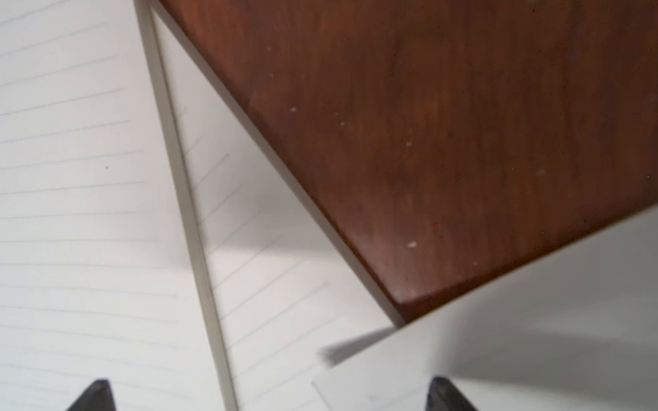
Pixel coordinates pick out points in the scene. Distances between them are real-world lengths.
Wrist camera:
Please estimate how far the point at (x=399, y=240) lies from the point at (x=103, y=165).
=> 3.5 inches
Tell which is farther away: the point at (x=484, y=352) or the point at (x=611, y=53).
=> the point at (x=484, y=352)
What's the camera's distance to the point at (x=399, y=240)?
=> 4.3 inches
